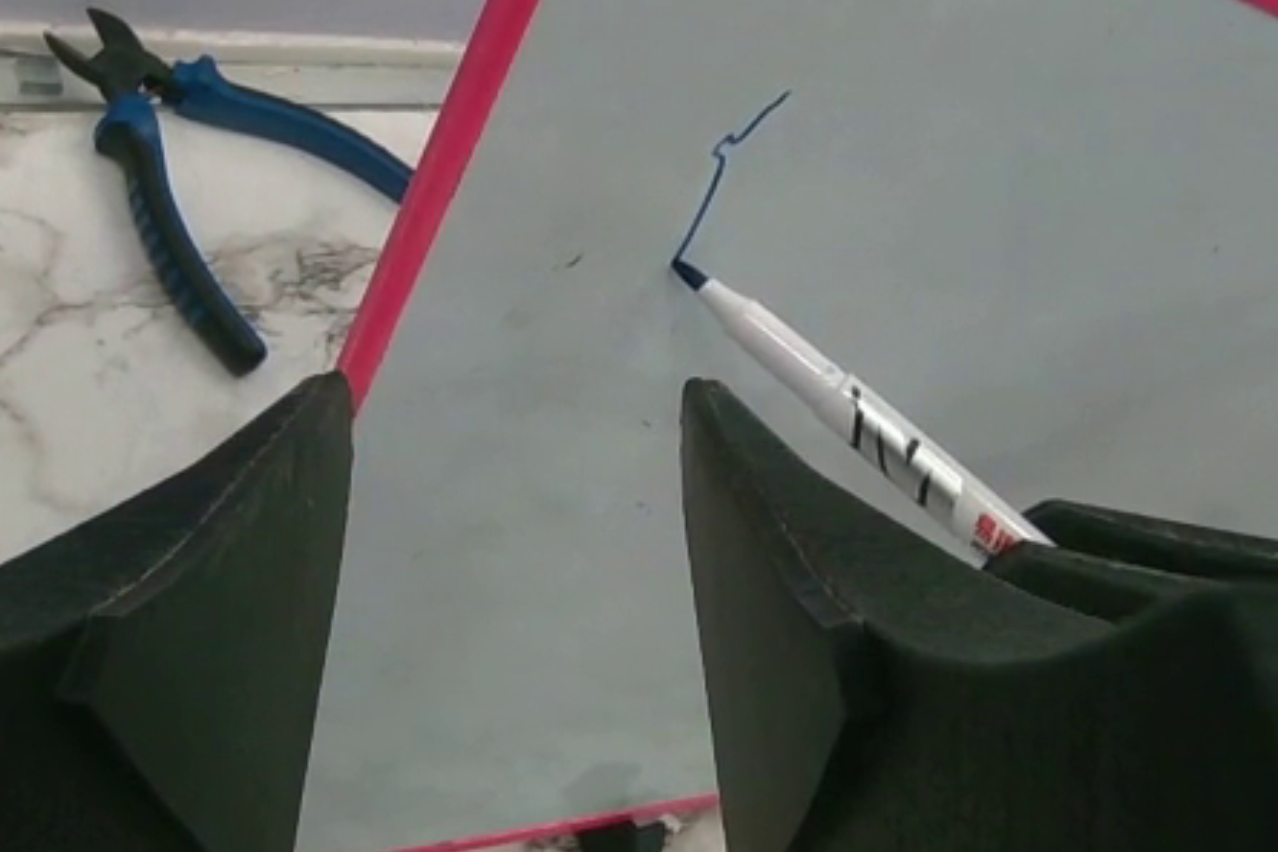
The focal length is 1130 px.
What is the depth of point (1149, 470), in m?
0.32
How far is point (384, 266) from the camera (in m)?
0.18
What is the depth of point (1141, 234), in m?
0.24
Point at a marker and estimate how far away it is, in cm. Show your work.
Pixel: (864, 421)
Opposite edges: (673, 262), (1009, 542)
Size in the image = √((1009 - 673)² + (542 - 262)²) = 437 px
Actual size ≈ 7.3 cm
Distance = focal length · actual size / size in the image = 1130 · 7.3 / 437 = 18.9 cm
